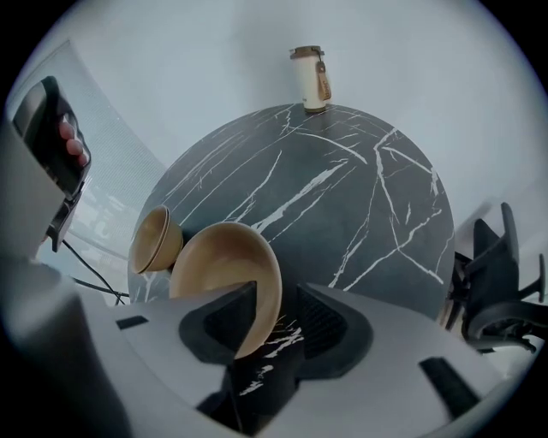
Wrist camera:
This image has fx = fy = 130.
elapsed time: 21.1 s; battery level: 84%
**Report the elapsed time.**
21.1 s

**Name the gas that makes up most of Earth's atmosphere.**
Nitrogen

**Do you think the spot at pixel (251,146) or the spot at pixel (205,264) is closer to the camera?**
The spot at pixel (205,264)

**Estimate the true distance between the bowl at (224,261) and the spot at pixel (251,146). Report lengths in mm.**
278 mm

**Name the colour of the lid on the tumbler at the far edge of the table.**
Brown

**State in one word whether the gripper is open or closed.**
Open

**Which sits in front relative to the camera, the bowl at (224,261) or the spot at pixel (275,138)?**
The bowl at (224,261)

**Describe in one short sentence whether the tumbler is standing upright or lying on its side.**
The tumbler is standing upright.

